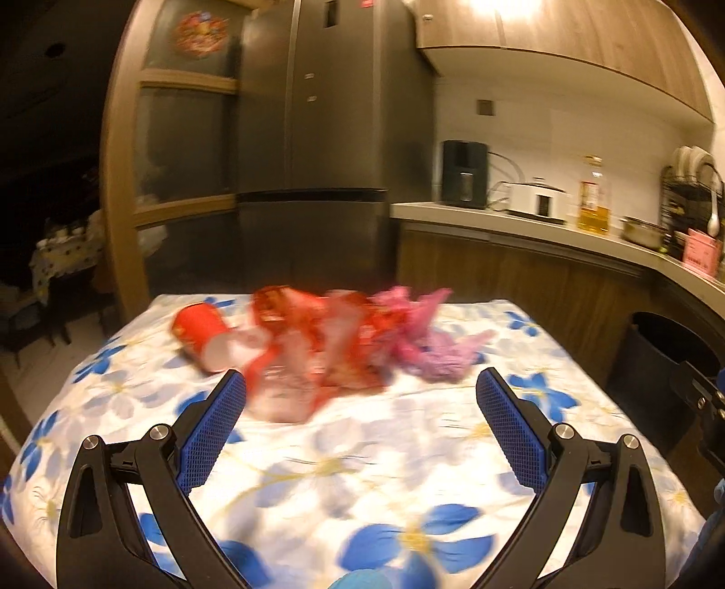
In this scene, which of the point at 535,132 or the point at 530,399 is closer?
the point at 530,399

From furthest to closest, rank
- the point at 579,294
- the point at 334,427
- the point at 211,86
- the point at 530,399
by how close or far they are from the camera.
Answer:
1. the point at 211,86
2. the point at 579,294
3. the point at 530,399
4. the point at 334,427

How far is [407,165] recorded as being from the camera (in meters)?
0.999

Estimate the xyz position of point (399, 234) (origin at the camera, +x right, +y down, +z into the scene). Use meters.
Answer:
(0.138, -0.221, 0.974)

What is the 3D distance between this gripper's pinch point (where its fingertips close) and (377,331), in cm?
12.9

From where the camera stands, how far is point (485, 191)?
3.569 feet

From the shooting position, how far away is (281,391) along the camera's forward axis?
22.6 centimetres

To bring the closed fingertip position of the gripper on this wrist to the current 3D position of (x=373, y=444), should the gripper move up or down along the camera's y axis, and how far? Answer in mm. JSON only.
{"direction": "down", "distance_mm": 91}

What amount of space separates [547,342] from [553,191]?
78.3cm

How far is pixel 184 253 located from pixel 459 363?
48.42 inches

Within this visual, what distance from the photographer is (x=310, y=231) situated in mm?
989

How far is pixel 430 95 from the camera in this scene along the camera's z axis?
3.597ft

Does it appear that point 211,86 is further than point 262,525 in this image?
Yes

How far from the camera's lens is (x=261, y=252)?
1.155 meters

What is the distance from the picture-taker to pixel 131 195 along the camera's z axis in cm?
73.7

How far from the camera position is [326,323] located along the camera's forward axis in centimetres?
27.8

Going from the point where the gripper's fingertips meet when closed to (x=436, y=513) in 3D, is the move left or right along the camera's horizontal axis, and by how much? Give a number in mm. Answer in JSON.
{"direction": "right", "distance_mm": 55}

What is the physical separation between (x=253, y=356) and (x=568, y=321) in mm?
954

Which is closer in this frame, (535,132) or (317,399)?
(317,399)

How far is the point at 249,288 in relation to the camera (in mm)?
1270

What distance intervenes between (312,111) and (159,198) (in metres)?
0.716

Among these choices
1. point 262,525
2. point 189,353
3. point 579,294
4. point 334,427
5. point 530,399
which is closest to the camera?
point 262,525

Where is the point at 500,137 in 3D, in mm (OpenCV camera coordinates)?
(700, -797, 1106)

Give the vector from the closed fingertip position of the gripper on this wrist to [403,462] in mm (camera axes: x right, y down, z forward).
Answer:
(35, 99, 66)

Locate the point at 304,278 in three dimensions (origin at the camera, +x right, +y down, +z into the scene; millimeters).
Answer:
(-219, -71, 1074)

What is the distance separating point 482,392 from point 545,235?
0.835 m

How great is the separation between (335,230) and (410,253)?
0.275 metres
